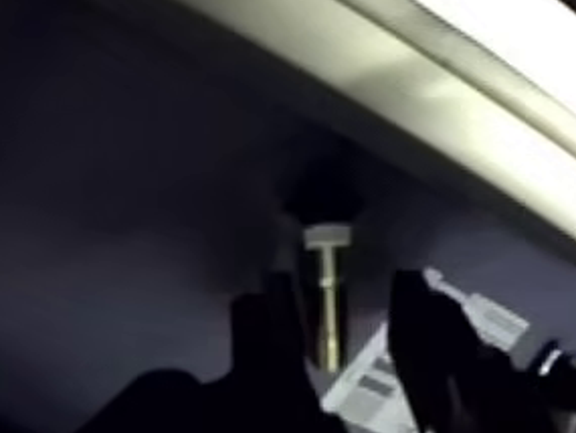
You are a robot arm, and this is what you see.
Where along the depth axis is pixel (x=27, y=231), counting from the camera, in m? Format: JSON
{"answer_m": 0.177}
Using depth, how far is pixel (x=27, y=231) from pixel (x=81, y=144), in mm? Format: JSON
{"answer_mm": 27}
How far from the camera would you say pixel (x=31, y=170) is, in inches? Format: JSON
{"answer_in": 6.7}
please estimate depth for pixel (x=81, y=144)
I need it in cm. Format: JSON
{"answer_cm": 16.9}
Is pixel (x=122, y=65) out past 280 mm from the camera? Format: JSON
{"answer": false}
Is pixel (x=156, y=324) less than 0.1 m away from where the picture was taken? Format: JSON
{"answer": false}
